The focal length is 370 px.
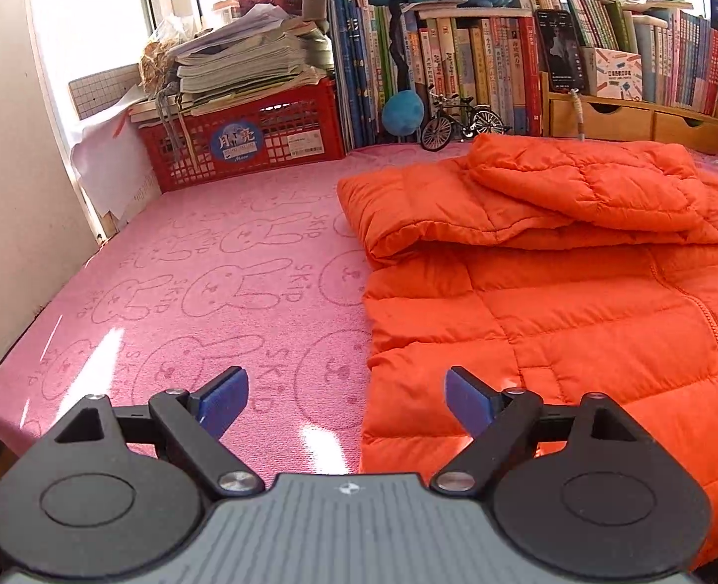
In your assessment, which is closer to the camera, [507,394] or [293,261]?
[507,394]

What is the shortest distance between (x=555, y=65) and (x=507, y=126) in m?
0.158

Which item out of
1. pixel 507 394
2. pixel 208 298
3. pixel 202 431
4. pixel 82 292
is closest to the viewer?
pixel 202 431

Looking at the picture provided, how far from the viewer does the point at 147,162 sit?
23.58 inches

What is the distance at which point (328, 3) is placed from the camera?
0.450m

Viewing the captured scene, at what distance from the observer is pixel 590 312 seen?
0.192 m

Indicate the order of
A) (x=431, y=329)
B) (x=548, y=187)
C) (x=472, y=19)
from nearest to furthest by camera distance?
(x=431, y=329) → (x=548, y=187) → (x=472, y=19)

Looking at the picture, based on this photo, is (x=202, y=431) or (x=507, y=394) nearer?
(x=202, y=431)

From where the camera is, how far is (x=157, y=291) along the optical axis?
339mm

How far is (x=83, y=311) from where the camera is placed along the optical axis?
1.092ft

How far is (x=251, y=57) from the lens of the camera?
1.524 feet

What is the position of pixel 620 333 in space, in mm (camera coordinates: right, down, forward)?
(147, 24, 170)

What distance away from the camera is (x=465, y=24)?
504mm

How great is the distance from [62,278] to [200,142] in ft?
1.125

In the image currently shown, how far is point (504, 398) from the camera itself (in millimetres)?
100

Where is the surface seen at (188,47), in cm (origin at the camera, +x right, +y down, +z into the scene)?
(-27.9, -40.2, 46.7)

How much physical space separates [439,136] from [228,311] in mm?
444

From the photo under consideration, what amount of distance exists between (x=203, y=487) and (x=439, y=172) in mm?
315

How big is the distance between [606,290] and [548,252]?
5.8cm

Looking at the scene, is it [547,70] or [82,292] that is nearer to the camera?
[82,292]

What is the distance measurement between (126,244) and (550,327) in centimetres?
53.0

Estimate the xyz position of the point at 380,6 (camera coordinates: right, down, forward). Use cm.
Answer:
(3.9, -47.6, 48.4)

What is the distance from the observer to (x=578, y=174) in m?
0.243
